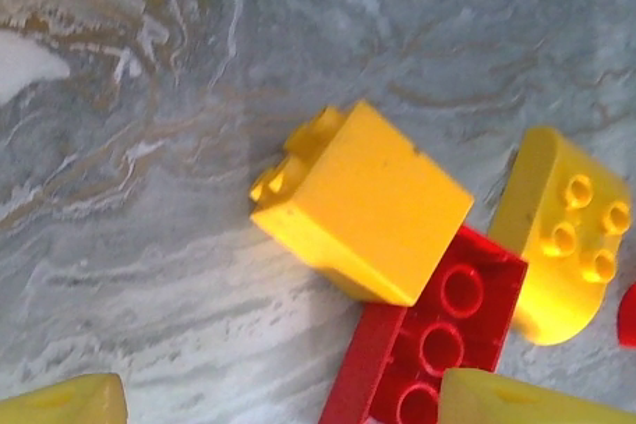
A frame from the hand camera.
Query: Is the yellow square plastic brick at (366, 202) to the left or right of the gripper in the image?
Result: right
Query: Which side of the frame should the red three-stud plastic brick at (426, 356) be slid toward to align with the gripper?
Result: left
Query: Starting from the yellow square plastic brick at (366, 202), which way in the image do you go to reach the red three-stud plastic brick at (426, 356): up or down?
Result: down
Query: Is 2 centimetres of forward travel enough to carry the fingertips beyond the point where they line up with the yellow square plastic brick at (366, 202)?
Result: no
